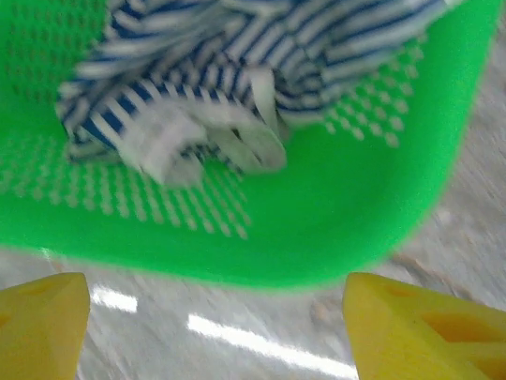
Relative to the gripper, is the green basket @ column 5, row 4 on the left? Answer yes or no. Answer: Yes
In 3D, how far are the fingertips from the striped cloth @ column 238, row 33, in cm? Roughly is fine. Number only. Answer: 13
How far is the green basket in front of your fingers, counting only the direction they point, in cm? Roughly is fine. Number only. Answer: 16
